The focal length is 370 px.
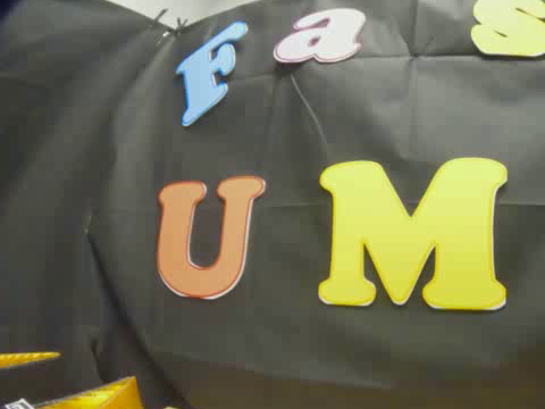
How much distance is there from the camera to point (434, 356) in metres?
0.57

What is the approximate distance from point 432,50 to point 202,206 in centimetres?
64.5

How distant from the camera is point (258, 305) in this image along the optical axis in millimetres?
763

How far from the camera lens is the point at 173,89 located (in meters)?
1.08

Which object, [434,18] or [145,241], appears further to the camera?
[145,241]

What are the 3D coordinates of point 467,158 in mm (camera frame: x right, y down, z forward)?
(349, -111, 630)

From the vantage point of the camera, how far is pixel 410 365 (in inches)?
23.12

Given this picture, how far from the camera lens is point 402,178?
682 mm

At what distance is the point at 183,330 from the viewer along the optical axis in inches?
33.15

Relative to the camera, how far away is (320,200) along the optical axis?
29.68 inches

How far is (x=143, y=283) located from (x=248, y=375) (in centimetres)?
37.1

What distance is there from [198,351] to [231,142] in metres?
0.55

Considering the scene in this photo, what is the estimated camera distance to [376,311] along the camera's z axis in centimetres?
64.2

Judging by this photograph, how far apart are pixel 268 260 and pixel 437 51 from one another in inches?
24.58

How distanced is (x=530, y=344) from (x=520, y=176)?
36.0 centimetres

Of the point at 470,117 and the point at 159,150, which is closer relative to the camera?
the point at 470,117

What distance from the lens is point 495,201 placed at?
588mm

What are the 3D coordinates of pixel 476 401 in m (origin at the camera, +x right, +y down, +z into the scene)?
(0.354, 0.409, 0.519)

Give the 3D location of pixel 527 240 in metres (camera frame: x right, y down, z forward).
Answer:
(0.438, 0.055, 0.539)

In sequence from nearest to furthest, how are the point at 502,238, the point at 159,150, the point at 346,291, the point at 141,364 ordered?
the point at 502,238 → the point at 346,291 → the point at 141,364 → the point at 159,150

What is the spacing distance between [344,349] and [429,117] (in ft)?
1.78

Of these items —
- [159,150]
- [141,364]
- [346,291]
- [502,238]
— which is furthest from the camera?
[159,150]

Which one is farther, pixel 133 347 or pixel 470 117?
pixel 133 347
